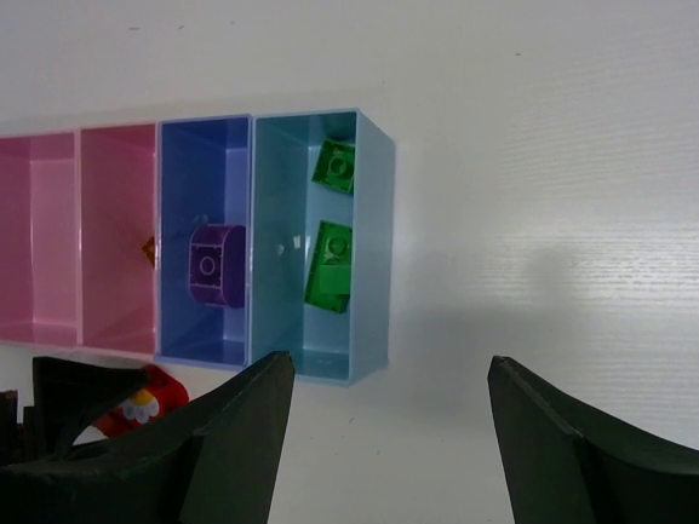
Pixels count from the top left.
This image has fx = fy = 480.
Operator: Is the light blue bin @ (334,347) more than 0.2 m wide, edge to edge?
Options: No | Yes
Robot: No
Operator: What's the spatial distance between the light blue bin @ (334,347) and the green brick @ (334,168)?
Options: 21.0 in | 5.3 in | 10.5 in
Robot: 5.3 in
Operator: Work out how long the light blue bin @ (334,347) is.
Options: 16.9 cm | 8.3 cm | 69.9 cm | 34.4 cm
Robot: 16.9 cm
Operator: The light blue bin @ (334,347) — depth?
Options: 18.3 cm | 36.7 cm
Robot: 36.7 cm
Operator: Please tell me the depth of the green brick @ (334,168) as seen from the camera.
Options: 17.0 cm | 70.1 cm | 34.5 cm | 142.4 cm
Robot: 34.5 cm
